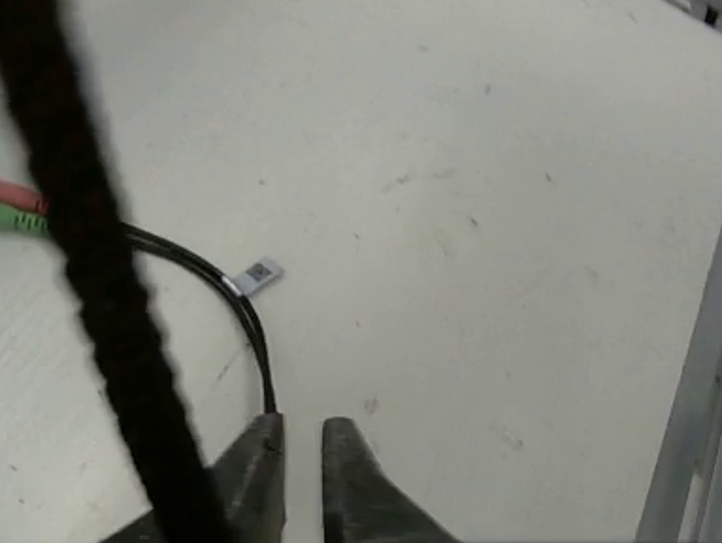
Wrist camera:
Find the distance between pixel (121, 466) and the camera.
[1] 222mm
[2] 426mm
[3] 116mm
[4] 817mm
1
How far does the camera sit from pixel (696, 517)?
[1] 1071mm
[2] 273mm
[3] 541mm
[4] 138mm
2
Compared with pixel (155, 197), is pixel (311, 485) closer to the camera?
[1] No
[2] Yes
2
